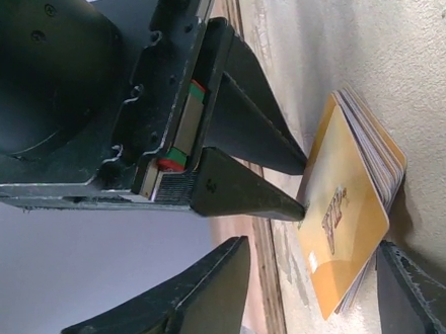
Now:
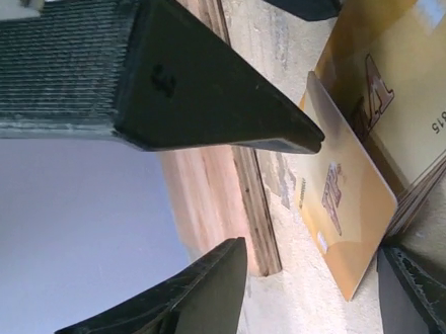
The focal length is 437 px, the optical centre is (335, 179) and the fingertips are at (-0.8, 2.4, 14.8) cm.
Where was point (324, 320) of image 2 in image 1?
out of view
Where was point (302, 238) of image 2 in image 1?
[299, 308]
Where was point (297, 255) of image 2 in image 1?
[296, 322]
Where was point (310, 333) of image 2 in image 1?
out of view
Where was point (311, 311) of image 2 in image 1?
out of view
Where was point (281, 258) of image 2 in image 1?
[286, 325]
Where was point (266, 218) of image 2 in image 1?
[276, 290]
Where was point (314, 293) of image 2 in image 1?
out of view
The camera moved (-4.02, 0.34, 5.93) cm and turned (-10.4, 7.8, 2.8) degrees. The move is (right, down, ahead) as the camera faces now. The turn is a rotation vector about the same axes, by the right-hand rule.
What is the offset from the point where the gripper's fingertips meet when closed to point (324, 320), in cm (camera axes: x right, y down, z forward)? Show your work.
In image 1: out of view, so can't triangulate
Depth by eye ≈ 21.0 cm
Right of the camera = (x - centre x) * depth / focal length = (324 - 335) * 21.0 / 437 = -0.5 cm
Down from the camera = (y - centre y) * depth / focal length = (320 - 179) * 21.0 / 437 = 6.8 cm
Offset = (right, down, depth) - fingertips = (-0.5, 6.8, 21.0) - (-0.8, 2.4, 14.8) = (0.3, 4.4, 6.2) cm
If I closed now, would that point be between the fingertips? no
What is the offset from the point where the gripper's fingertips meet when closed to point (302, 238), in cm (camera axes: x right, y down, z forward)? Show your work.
In image 1: (299, 308)
Lens distortion: small
With the camera's turn undone = (299, 308) rotated by (10.4, -7.8, -2.8) degrees = (245, 230)
Parallax in x = 245 - 302 = -57 px
Pixels from centre = 245 - 335 = -90 px
Depth = (focal length * move right - pixels from centre * move ahead) / parallax = (437 * (-4.02) - (-90) * 5.93) / (-57) = (-1756.74 - (-533.7)) / (-57) = -1223.04 / (-57) = 21.5 cm
Right of the camera = (x - centre x) * depth / focal length = (302 - 335) * 21.5 / 437 = -1.6 cm
Down from the camera = (y - centre y) * depth / focal length = (238 - 179) * 21.5 / 437 = 2.9 cm
Offset = (right, down, depth) - fingertips = (-1.6, 2.9, 21.5) - (-0.8, 2.4, 14.8) = (-0.8, 0.5, 6.7) cm
If I closed now, would that point be between the fingertips? no
